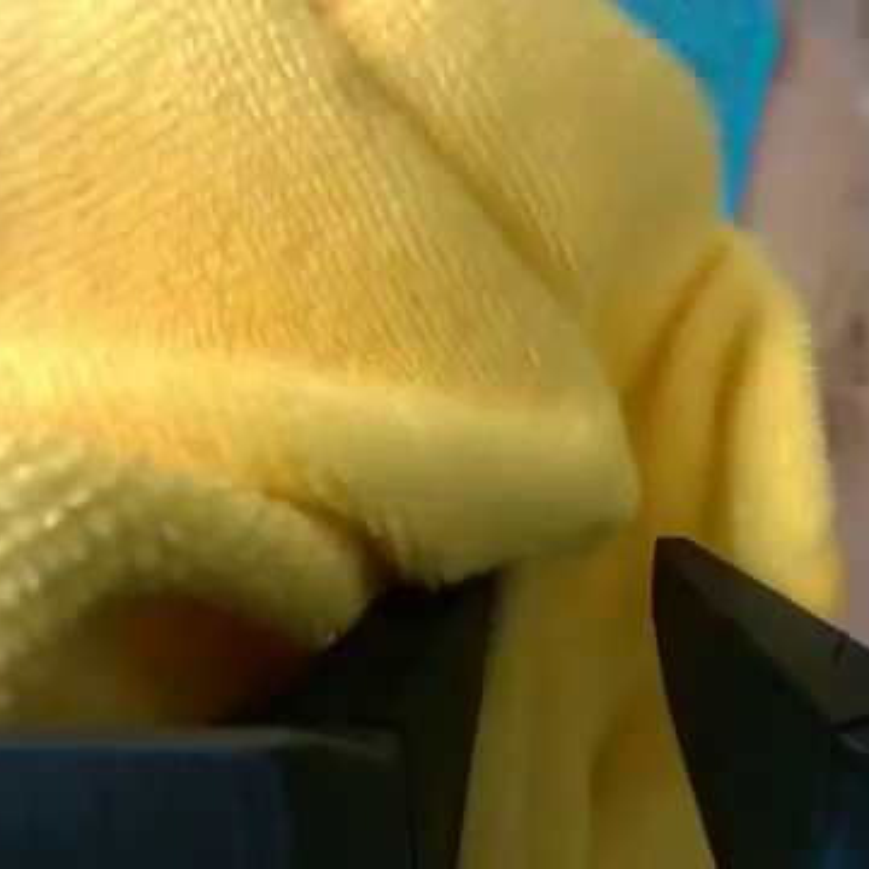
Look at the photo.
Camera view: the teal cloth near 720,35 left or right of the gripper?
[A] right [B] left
[A] right
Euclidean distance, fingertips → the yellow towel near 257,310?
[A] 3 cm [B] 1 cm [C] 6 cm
[C] 6 cm
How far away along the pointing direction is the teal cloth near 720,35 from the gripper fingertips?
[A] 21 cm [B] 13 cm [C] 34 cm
[B] 13 cm
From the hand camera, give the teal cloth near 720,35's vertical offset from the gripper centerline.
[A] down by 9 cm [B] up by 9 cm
[B] up by 9 cm
